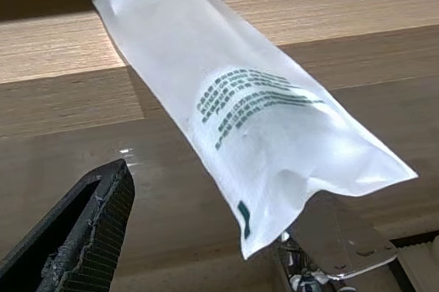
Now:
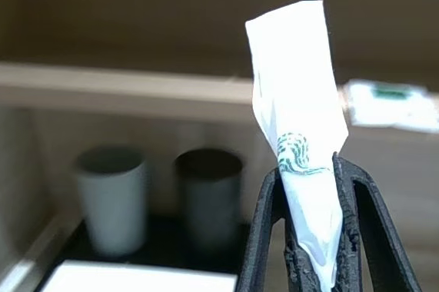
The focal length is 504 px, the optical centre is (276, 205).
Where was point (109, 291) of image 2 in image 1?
out of view
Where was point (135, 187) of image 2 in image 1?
out of view
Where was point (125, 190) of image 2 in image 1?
out of view
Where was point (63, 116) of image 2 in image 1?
out of view
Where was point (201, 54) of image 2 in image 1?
out of view
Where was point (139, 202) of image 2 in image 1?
out of view
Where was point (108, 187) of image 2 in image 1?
out of view
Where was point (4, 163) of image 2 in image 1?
out of view
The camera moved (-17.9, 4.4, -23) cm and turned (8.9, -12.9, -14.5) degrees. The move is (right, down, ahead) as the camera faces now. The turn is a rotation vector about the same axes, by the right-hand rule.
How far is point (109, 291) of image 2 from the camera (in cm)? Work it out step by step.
In image 1: out of view, so can't triangulate
Depth ≈ 53.7 cm
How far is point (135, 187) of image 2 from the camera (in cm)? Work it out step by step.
In image 1: out of view, so can't triangulate
Depth ≈ 54.5 cm
